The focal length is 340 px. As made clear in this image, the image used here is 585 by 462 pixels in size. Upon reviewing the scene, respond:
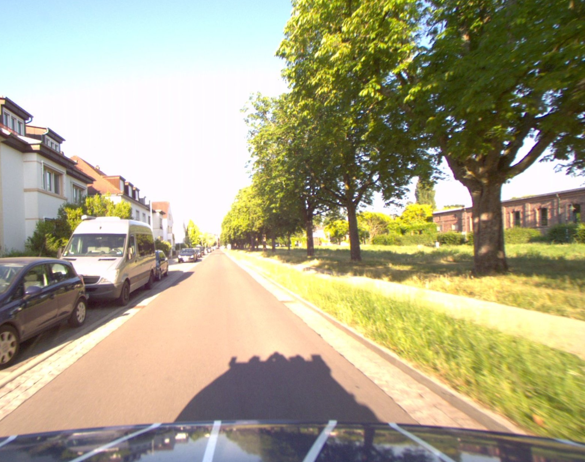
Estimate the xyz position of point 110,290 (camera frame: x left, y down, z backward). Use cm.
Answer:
(470, 153, -786)

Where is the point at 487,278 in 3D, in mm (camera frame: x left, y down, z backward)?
(-4997, 1320, -10505)

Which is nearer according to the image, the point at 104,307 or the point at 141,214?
the point at 104,307

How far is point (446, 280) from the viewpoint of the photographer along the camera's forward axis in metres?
11.0

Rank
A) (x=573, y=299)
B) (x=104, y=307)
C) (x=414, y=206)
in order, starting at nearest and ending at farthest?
1. (x=573, y=299)
2. (x=104, y=307)
3. (x=414, y=206)

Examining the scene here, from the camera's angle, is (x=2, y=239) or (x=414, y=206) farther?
(x=414, y=206)

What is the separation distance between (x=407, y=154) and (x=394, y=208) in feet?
33.8

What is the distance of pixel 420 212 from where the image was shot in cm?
8509

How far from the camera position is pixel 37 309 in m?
4.57

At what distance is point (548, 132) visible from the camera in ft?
33.2

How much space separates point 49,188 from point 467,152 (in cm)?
1989

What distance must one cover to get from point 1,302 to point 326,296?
7.01 meters

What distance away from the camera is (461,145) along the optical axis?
9.11 meters

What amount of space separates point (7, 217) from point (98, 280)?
10.7 meters

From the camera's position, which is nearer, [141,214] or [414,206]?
[141,214]

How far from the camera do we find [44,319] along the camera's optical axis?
4774 millimetres

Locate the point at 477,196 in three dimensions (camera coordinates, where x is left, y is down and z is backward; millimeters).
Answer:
(-5240, -967, -11750)

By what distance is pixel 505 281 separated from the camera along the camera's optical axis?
32.5 feet

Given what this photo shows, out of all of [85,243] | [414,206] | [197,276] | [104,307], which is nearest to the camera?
[104,307]

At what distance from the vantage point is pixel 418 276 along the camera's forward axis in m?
12.2

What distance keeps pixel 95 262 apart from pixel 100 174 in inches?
1314

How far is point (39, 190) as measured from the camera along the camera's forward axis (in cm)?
1564

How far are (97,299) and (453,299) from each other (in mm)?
8549
